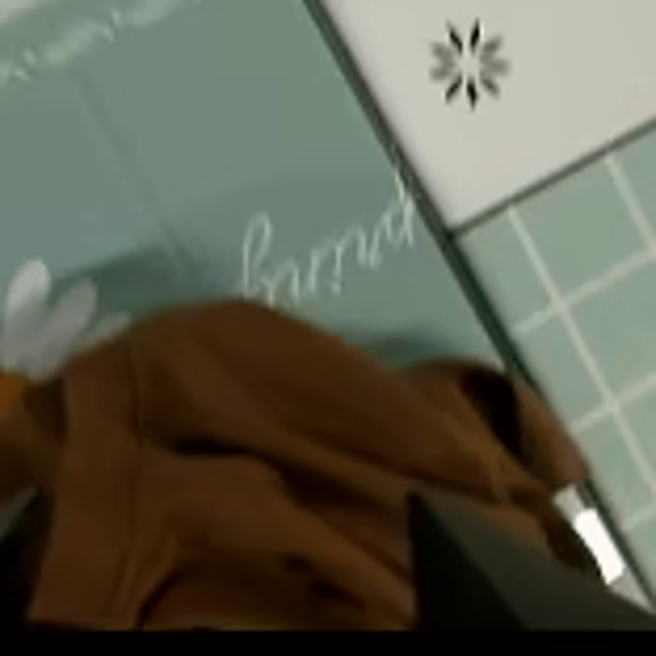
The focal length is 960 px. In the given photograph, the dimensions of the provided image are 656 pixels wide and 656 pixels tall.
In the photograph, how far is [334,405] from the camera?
347 millimetres

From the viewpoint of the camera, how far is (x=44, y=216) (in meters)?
0.361

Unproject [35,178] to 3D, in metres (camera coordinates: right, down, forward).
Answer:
(-0.112, -0.057, 0.360)

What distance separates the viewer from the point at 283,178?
0.392 metres

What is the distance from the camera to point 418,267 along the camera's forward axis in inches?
16.24

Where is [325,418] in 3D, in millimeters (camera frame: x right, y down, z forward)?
(-1, 32, 346)

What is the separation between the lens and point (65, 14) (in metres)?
0.362

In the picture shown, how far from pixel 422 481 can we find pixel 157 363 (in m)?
0.105

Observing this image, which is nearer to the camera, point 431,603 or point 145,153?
point 431,603

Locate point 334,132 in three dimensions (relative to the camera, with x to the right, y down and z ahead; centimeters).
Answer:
(0.2, -8.0, 39.9)

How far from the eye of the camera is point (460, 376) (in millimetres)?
397

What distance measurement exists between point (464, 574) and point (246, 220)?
0.242 m

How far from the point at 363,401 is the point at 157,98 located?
0.144m

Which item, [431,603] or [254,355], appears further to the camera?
[254,355]

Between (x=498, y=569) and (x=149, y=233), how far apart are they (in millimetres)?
250

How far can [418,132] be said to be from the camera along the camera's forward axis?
413 mm

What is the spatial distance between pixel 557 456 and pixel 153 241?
0.184m

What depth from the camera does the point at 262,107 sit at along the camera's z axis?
0.390 meters

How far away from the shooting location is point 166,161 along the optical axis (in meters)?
0.377

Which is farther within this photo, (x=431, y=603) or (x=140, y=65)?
(x=140, y=65)

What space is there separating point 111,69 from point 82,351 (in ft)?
0.363
